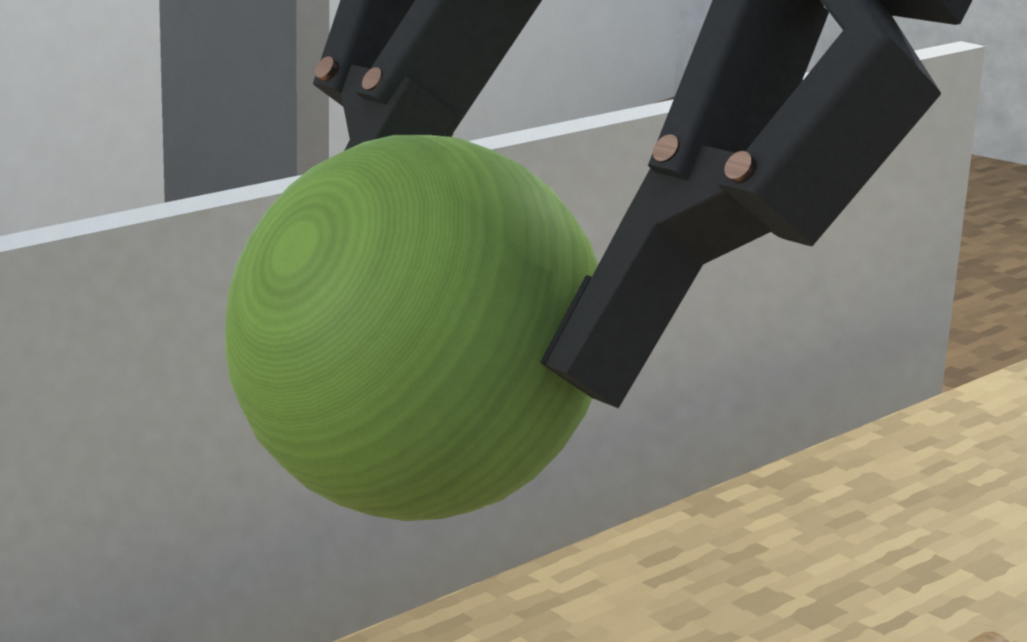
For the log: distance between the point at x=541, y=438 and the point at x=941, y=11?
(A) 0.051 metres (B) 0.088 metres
(B)
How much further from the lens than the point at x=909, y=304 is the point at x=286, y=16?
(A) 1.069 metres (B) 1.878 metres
(A)
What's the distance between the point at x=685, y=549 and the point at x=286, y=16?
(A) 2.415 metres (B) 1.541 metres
(B)
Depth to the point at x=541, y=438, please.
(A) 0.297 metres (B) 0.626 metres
(A)
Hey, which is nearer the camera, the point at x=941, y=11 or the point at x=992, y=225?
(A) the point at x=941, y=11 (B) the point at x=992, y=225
(A)
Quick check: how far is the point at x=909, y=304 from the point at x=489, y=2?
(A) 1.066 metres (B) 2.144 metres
(A)
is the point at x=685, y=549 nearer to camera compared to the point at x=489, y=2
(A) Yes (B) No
(B)
